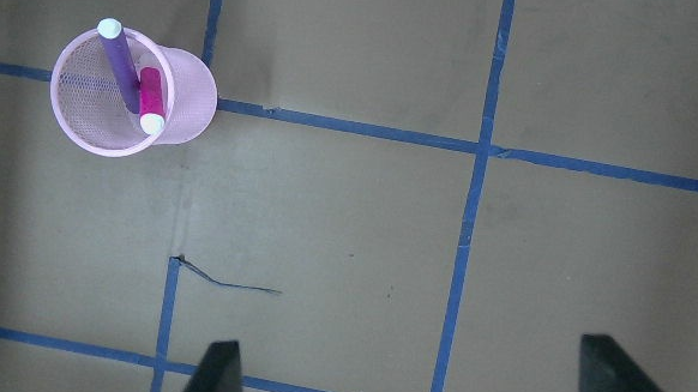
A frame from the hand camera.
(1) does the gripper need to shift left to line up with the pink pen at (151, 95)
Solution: yes
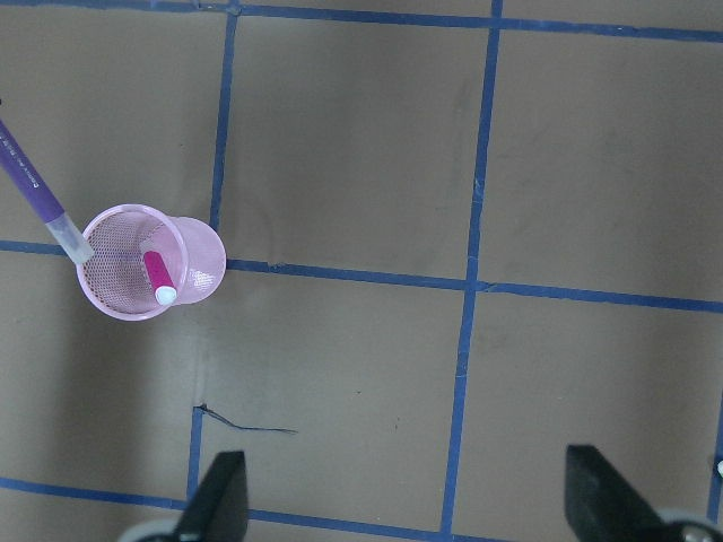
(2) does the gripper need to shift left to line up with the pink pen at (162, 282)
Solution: yes
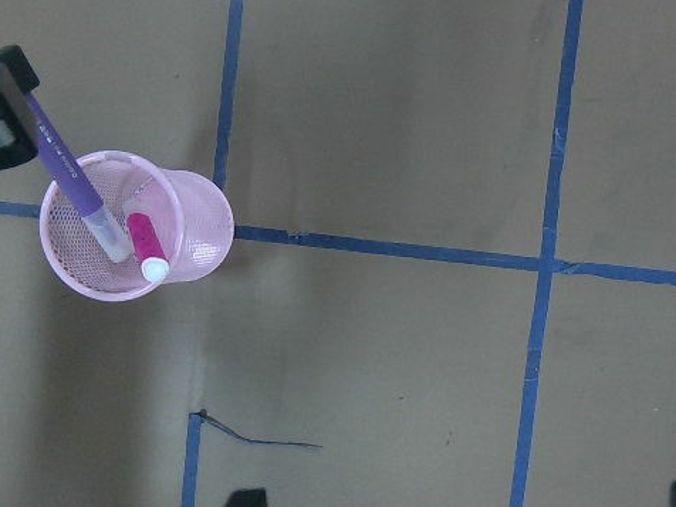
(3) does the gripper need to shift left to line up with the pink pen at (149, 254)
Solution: yes
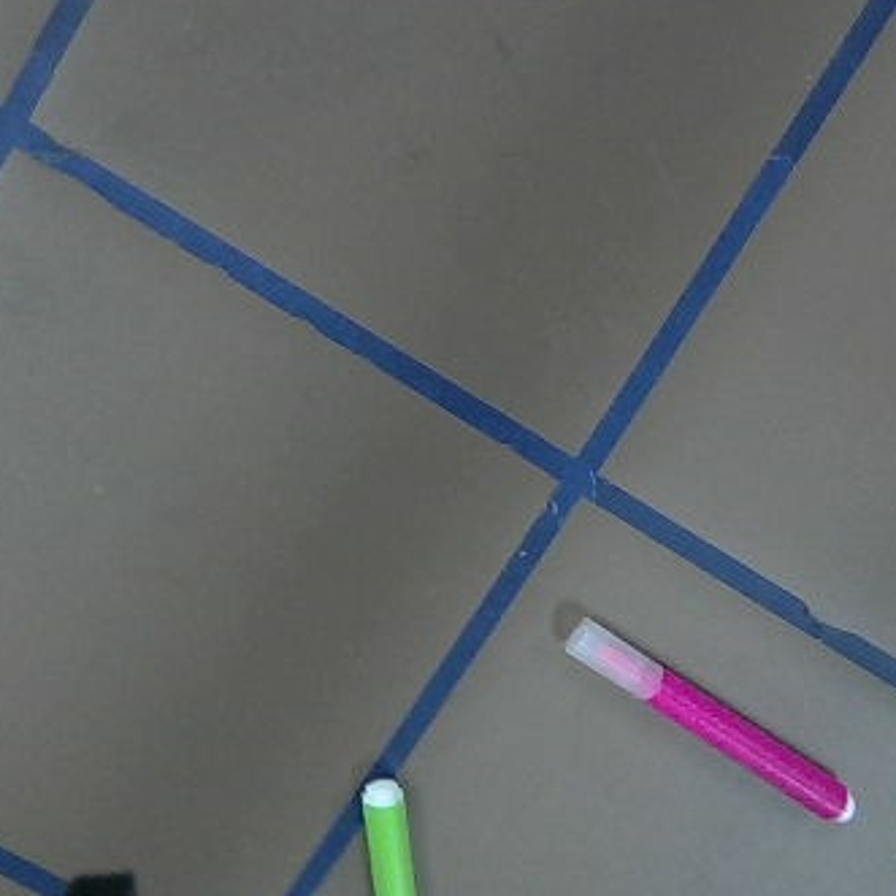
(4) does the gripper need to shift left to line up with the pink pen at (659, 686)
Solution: no
